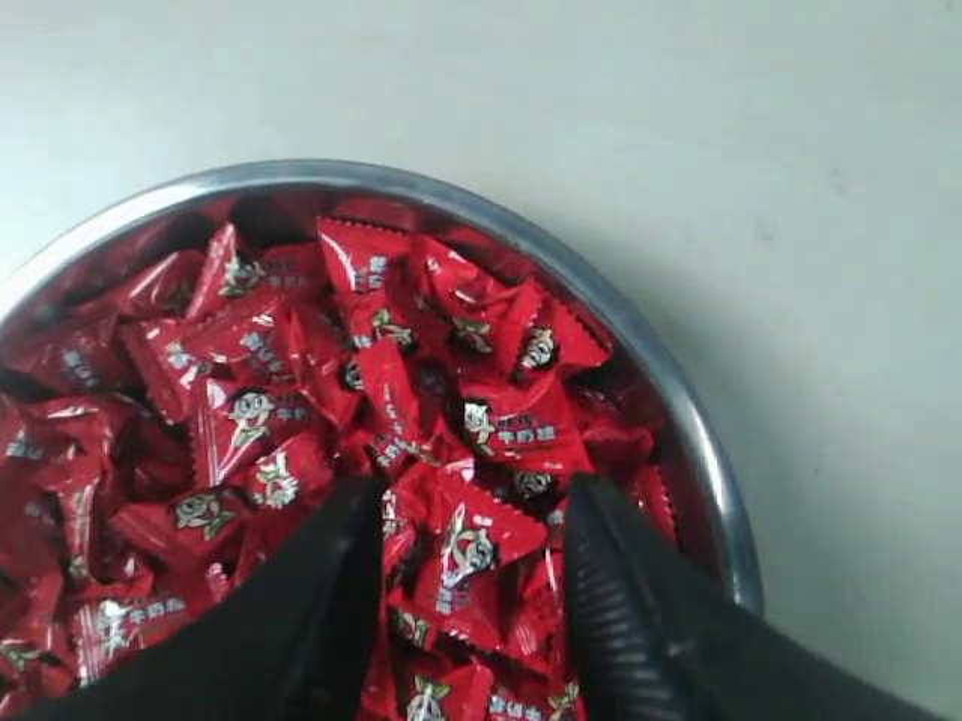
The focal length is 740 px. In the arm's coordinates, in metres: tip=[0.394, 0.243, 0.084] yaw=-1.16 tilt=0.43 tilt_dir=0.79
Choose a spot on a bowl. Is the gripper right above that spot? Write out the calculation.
Bowl: at (272, 199)
Spot straight below the gripper: (517, 466)
Offset right in the image ≈ -0.069 m
Offset up in the image ≈ 0.070 m
Image right, in the arm's axes = (cos(yaw), sin(yaw)) = (cos(-1.16), sin(-1.16)) = (0.399, -0.917)
Image up, in the arm's axes = (-sin(yaw), cos(yaw)) = (0.917, 0.399)
Move = offset right · image right + offset up · image up = -0.069 · (0.399, -0.917) + 0.070 · (0.917, 0.399) = (0.037, 0.091) m
Target = tip + move = (0.394, 0.243) + (0.037, 0.091) = (0.431, 0.334) m
Length of the move = √(0.037² + 0.091²) = 0.098 m
Lined up (within 0.02 m)? 0.098 ≥ 0.02, so no
